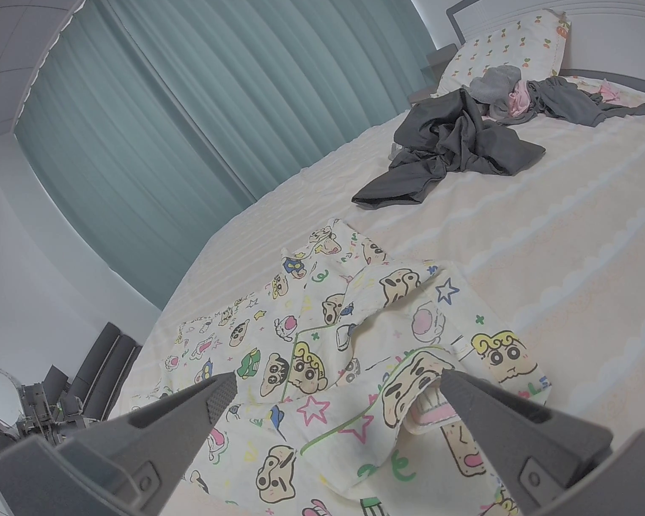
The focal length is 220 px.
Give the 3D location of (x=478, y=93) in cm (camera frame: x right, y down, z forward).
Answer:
(35.0, -38.1, 35.7)

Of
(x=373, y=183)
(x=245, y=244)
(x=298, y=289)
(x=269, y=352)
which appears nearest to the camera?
(x=269, y=352)

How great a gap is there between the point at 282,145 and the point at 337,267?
1.355m

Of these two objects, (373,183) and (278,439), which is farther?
(373,183)

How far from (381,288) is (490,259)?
4.62 inches

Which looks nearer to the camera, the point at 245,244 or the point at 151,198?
the point at 245,244

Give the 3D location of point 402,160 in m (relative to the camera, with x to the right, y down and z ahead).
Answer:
(0.162, -0.200, 0.413)

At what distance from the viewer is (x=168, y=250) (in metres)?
1.725

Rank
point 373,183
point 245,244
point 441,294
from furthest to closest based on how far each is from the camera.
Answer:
1. point 245,244
2. point 373,183
3. point 441,294

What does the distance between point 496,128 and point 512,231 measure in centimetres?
19.3

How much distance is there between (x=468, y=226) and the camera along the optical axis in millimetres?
229

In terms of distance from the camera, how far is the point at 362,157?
69.2cm

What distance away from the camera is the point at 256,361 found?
0.265 m

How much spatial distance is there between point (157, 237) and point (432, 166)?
2.088 metres

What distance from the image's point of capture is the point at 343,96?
122.0 centimetres

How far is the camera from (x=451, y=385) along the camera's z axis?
0.253ft

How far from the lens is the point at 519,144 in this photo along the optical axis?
0.749 ft

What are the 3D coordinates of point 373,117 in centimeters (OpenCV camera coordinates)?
(33.3, -94.4, 130.0)

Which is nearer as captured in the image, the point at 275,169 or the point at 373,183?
the point at 373,183

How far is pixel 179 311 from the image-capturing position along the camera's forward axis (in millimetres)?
660

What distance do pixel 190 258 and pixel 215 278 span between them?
140.5 cm

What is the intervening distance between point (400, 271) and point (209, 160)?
1.604m

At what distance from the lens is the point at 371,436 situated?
107 millimetres
